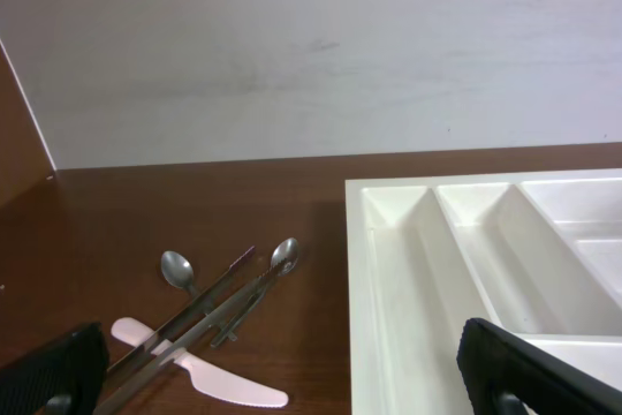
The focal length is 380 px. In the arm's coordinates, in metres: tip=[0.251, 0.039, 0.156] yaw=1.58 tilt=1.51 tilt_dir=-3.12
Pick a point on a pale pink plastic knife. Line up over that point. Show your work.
Pale pink plastic knife: at (217, 382)
Going straight down, the gripper lands: below the image
Gap right in the image ≈ -0.068 m
Gap up in the image ≈ 0.109 m
Image right, in the arm's axes = (cos(yaw), sin(yaw)) = (cos(1.58), sin(1.58)) = (-0.009, 1.000)
Image up, in the arm's axes = (-sin(yaw), cos(yaw)) = (-1.000, -0.009)
Move = gap right * image right + gap up * image up = -0.068 * (-0.009, 1.000) + 0.109 * (-1.000, -0.009) = (-0.108, -0.069) m
Target = tip + move = (0.251, 0.039) + (-0.108, -0.069) = (0.143, -0.030) m
Distance to move = sqrt((-0.108)^2 + (-0.069)^2) = 0.128 m
Lined up before moving (within 0.02 m)? 0.128 >= 0.02, so no
